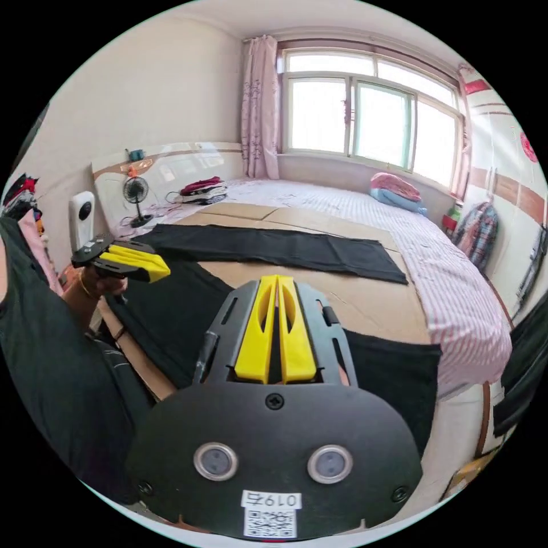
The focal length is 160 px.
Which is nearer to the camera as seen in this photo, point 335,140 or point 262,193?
point 262,193

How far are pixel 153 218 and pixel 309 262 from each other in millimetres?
1489

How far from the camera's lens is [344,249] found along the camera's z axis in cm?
75.3

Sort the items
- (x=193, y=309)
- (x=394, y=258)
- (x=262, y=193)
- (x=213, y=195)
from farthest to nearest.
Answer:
(x=262, y=193), (x=213, y=195), (x=394, y=258), (x=193, y=309)

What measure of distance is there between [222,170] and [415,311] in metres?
3.268

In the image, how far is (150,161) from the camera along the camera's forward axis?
1.269m

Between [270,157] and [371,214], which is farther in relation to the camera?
[270,157]

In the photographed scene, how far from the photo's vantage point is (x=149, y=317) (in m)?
0.419

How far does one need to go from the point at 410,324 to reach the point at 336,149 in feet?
12.130

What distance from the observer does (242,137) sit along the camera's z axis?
253.1 centimetres

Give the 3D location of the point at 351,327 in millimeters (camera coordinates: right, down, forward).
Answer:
(226, 142, 421)

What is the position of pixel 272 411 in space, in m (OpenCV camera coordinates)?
(-0.001, 0.044, 0.042)

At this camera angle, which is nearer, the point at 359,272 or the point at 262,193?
the point at 359,272

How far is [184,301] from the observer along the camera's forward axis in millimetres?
472

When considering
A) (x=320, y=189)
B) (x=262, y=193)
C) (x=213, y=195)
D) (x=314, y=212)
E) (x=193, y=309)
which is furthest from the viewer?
(x=320, y=189)

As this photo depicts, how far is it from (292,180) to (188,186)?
2.214 meters

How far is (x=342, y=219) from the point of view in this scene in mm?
1141

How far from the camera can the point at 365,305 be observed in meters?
0.486

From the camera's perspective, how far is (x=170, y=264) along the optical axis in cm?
62.5

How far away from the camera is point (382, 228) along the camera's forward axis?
1.149 m

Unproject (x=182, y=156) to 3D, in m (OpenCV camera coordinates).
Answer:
(-1.305, -1.744, 1.681)

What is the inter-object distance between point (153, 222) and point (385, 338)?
173.6cm

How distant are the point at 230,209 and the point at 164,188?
121.7 centimetres
